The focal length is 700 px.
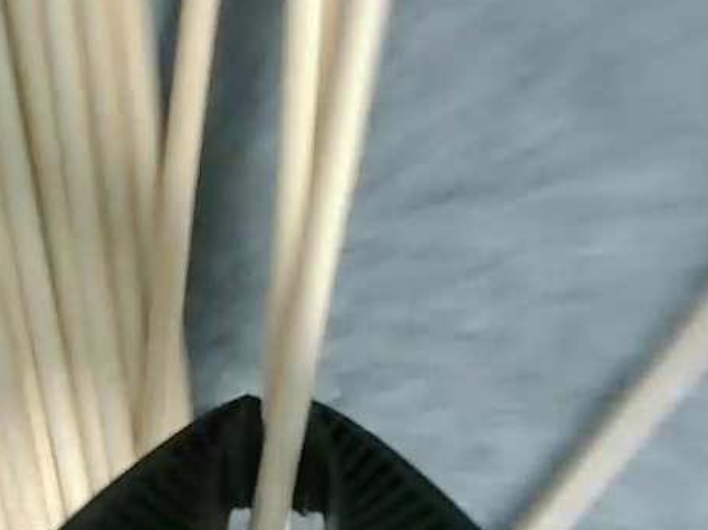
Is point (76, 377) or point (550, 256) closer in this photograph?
point (76, 377)

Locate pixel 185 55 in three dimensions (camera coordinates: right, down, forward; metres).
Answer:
(-0.032, -0.040, 0.132)

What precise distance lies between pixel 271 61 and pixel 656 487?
0.422ft

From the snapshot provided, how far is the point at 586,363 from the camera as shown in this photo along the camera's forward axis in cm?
15.8

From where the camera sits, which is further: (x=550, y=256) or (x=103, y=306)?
(x=550, y=256)

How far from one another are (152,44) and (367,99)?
0.143ft

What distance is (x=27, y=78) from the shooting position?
126mm

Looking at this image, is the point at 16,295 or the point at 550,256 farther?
the point at 550,256

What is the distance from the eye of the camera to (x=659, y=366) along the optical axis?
161mm

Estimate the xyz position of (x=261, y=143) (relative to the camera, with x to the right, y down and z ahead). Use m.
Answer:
(-0.019, -0.025, 0.142)

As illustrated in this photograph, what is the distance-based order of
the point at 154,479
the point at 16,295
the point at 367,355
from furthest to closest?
1. the point at 367,355
2. the point at 16,295
3. the point at 154,479

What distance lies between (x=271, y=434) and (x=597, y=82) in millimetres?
99

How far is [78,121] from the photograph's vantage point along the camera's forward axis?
0.13 metres

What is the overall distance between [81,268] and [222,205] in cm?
3.0

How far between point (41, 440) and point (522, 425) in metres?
0.10

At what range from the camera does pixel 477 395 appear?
156mm

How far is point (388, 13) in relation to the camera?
0.14 m

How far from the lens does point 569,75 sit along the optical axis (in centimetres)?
15.0

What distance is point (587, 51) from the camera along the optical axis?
150 mm

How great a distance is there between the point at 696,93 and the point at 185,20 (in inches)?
4.23

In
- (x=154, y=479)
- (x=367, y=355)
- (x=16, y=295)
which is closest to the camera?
(x=154, y=479)

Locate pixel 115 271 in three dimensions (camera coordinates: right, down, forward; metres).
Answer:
(-0.046, 0.001, 0.133)

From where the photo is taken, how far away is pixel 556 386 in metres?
0.16
